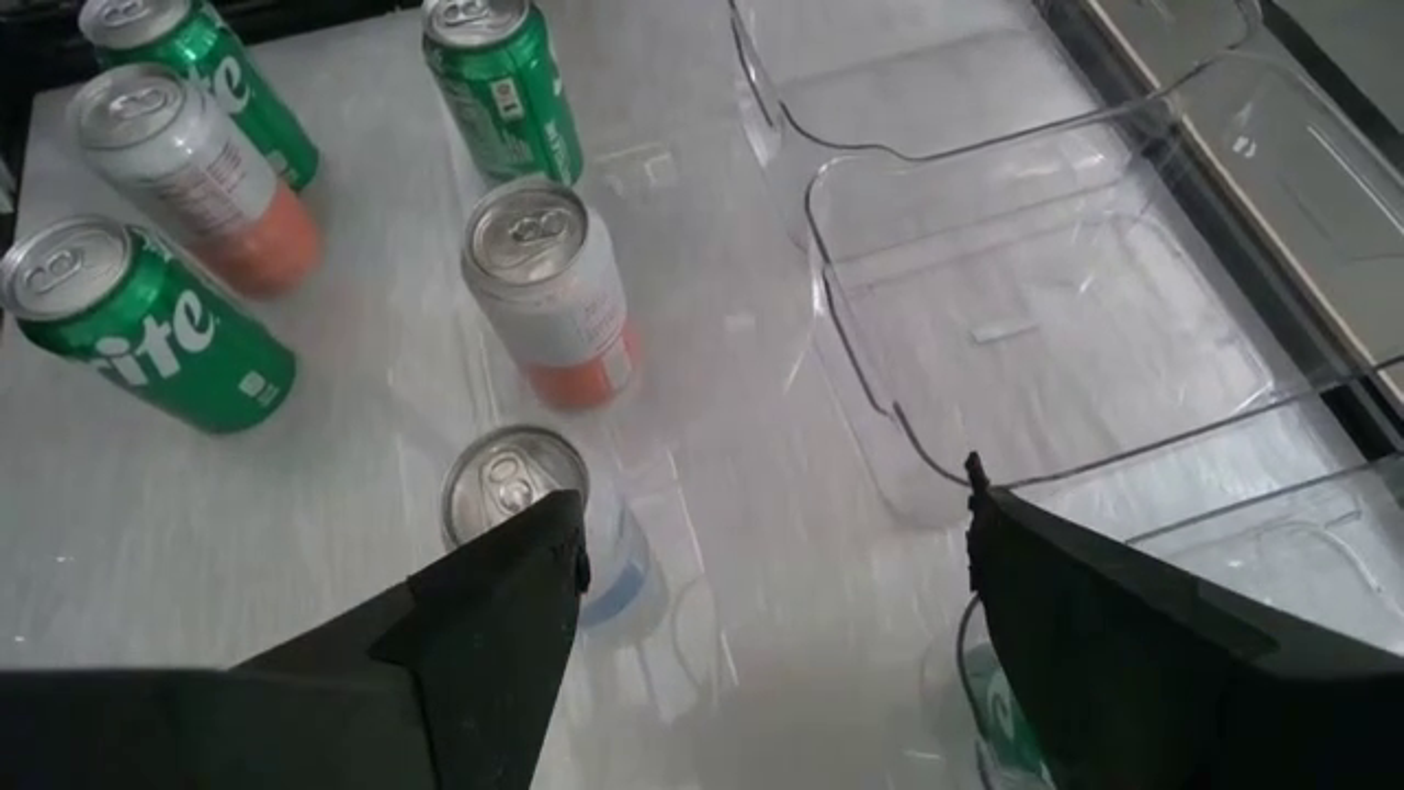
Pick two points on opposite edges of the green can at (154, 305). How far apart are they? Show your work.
Real size: about 6.4 cm
Edge pixels: (115, 383), (179, 258)
Size in pixels = sqrt((179 - 115)^2 + (383 - 258)^2) = 140 px
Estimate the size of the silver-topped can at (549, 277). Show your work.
Real size: about 11.8 cm
Edge pixels: (496, 188), (617, 390)
Size in pixels = sqrt((617 - 496)^2 + (390 - 188)^2) = 235 px
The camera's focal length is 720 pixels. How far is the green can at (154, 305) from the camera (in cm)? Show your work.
Distance from the camera = focal length * real size / size in pixels = 720 * 6.4 / 140 = 32.9 cm
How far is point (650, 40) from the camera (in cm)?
52.2
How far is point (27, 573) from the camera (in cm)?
37.2
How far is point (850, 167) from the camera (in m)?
0.467
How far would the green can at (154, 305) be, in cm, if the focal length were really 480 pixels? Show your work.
Distance from the camera = focal length * real size / size in pixels = 480 * 6.4 / 140 = 21.9 cm
